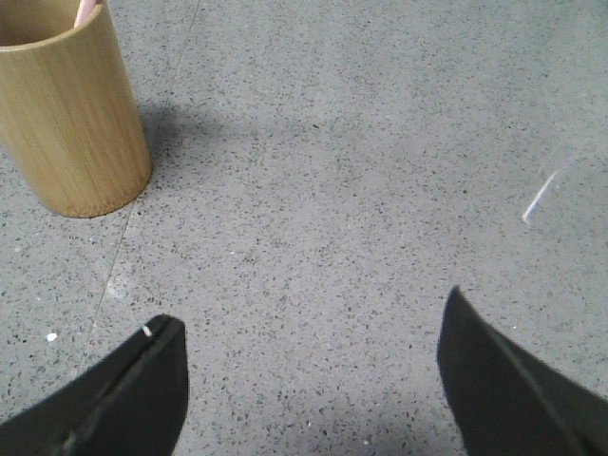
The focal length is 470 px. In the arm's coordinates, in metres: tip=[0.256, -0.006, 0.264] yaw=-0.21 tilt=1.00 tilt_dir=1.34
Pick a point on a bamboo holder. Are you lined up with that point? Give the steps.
Bamboo holder: pixel (71, 123)
Where the gripper would land if lowered straight down: below the picture
Error right in the picture ≈ -0.123 m
Error up in the picture ≈ 0.148 m
Picture right, in the arm's axes = (cos(yaw), sin(yaw)) = (cos(-0.21), sin(-0.21)) = (0.978, -0.208)
Picture up, in the arm's axes = (-sin(yaw), cos(yaw)) = (0.208, 0.978)
Move = error right × picture right + error up × picture up = -0.123 × (0.978, -0.208) + 0.148 × (0.208, 0.978) = (-0.090, 0.170) m
New position = tip + move = (0.256, -0.006) + (-0.090, 0.170) = (0.166, 0.164) m
Length of the move = √((-0.090)² + 0.170²) = 0.192 m
Lined up (within 0.02 m)? 0.192 ≥ 0.02, so no
